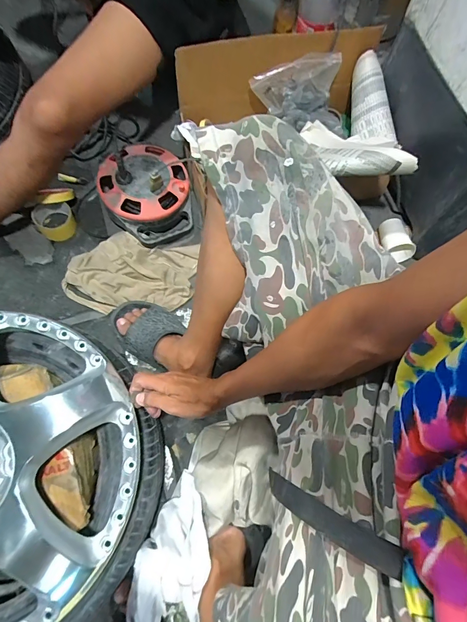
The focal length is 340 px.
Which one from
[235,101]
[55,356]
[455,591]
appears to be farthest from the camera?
[235,101]

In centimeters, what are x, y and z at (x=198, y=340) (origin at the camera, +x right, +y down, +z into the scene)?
(-6.2, 5.2, 58.9)

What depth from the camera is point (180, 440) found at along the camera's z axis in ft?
2.23

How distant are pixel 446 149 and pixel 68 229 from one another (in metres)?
0.84

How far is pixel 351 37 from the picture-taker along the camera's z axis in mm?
726

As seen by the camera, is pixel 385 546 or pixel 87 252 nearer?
pixel 385 546

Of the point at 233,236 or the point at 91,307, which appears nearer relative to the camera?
the point at 233,236

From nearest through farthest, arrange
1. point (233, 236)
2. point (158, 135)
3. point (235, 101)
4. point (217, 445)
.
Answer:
point (233, 236) < point (217, 445) < point (235, 101) < point (158, 135)

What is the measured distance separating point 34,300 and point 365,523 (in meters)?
0.77

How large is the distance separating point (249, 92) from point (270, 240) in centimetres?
60.9

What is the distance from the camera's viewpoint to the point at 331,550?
30.4 cm

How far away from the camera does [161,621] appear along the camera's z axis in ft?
1.57

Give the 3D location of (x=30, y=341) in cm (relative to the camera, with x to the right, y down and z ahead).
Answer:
(-33.7, 5.1, 55.9)

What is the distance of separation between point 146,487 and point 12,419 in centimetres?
22.1

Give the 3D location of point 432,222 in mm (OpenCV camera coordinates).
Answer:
(431, -191, 729)

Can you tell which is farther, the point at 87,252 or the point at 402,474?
the point at 87,252

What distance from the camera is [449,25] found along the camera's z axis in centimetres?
56.5

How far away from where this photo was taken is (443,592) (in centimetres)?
24.5

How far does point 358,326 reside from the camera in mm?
333

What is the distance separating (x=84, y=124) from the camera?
24.93 inches

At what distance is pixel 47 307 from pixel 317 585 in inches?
28.54

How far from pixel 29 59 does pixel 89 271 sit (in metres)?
0.77

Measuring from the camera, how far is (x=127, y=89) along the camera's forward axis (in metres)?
0.65
